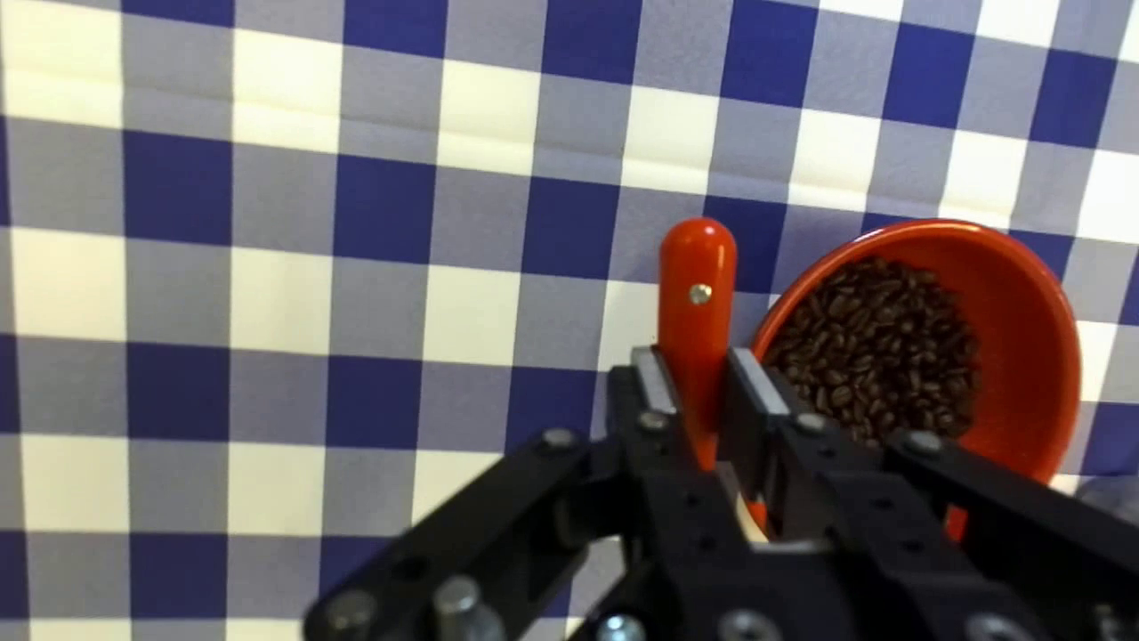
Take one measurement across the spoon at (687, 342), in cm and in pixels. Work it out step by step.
Actual span ~ 1.7 cm
Opposite edges: (656, 342), (728, 344)
Span in the image = sqrt((728 - 656)**2 + (344 - 342)**2) = 72 px
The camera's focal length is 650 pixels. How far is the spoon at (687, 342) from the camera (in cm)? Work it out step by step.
Depth = focal length * actual span / span in the image = 650 * 1.7 / 72 = 15.3 cm
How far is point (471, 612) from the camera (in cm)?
8.3
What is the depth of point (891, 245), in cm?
29.1
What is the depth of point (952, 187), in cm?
32.3
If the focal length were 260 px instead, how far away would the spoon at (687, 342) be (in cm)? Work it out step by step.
Depth = focal length * actual span / span in the image = 260 * 1.7 / 72 = 6.1 cm
